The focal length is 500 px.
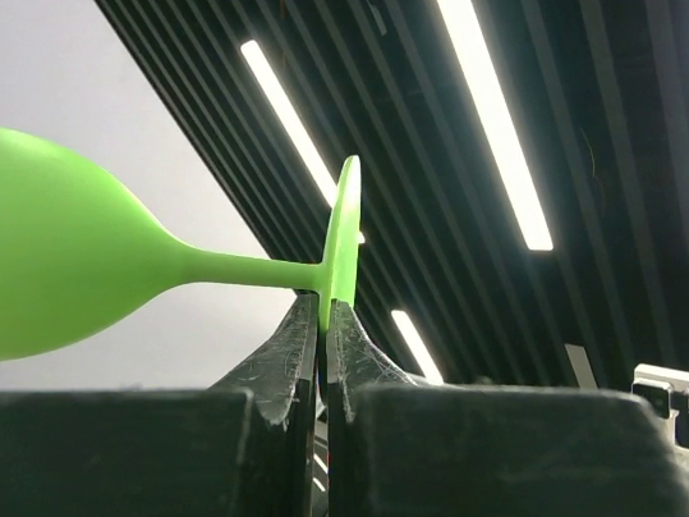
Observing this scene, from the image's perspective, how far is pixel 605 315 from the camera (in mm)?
2507

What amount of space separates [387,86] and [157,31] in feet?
4.964

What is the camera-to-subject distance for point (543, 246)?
2272mm

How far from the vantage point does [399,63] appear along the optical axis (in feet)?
7.144

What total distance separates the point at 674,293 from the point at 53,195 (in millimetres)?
2518

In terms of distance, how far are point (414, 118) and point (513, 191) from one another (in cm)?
54.9

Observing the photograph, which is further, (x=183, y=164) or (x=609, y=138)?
(x=609, y=138)

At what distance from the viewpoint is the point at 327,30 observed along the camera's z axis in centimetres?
227.2

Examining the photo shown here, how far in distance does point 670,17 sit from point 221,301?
148.4 centimetres

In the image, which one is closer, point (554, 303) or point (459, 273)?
point (554, 303)

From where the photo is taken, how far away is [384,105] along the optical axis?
2.382 metres

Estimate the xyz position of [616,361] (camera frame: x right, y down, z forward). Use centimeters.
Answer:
(144.5, 54.6, 270.3)

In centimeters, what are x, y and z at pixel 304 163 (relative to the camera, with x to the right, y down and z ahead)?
(-23.9, -57.2, 300.2)

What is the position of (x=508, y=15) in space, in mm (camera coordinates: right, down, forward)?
(568, -842, 1737)

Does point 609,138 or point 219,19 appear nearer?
point 609,138

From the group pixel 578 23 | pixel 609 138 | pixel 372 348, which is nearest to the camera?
pixel 372 348

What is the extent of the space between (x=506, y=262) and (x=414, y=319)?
88.8 centimetres

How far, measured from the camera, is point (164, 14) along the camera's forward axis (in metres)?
2.738

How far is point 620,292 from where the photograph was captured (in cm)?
232.2

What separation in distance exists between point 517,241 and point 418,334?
3.474 ft

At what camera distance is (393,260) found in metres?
3.098

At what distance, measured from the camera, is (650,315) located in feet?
7.703

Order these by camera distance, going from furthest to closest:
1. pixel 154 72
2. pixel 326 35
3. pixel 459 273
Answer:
1. pixel 154 72
2. pixel 459 273
3. pixel 326 35
